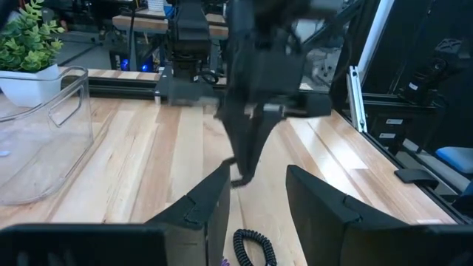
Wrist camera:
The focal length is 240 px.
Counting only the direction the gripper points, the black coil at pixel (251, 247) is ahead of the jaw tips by 91 mm.
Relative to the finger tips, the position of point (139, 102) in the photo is higher.
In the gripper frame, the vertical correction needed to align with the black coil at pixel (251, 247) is 133 mm down.
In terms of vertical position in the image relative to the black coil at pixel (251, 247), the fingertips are further up.
